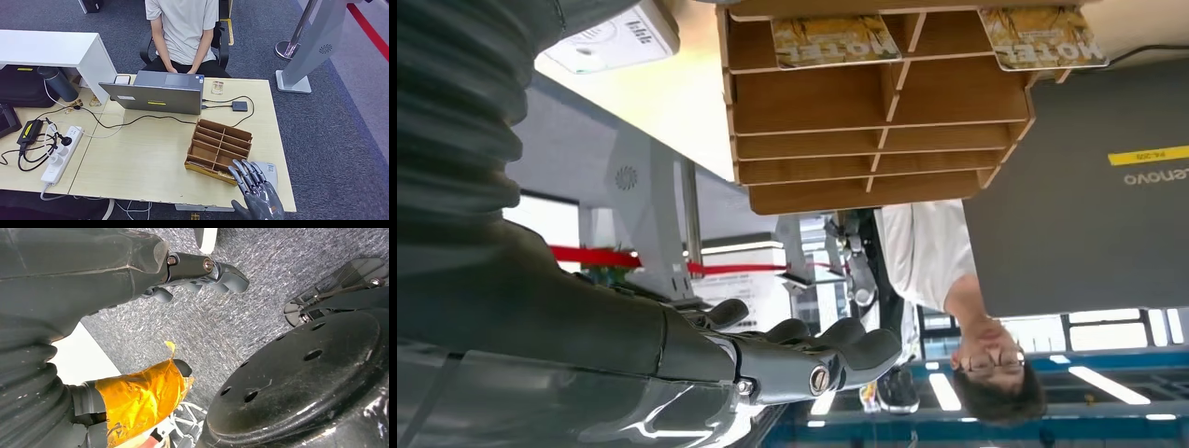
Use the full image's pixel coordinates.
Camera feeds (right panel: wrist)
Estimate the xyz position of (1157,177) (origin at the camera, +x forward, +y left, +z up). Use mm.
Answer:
(376, -345, 50)

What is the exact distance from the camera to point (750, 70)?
21.5cm

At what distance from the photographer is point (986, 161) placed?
315 mm

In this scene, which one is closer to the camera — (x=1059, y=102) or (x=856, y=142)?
(x=856, y=142)

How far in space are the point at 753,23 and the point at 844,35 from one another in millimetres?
64

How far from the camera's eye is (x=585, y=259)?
1275mm

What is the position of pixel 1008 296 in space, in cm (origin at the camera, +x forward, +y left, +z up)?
(37.0, -20.0, -6.2)

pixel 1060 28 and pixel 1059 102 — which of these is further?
pixel 1059 102

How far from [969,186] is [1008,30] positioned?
0.525ft

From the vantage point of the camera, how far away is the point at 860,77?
276 millimetres

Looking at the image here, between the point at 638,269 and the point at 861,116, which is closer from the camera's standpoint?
the point at 861,116

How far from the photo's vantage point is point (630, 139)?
151.1 cm

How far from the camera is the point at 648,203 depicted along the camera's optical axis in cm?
147.5

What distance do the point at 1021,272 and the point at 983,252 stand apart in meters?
0.04

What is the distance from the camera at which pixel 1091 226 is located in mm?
375

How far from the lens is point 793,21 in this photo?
19.4cm

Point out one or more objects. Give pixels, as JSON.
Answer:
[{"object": "card reader", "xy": [613, 41]}]

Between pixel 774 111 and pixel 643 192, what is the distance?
1.34 metres
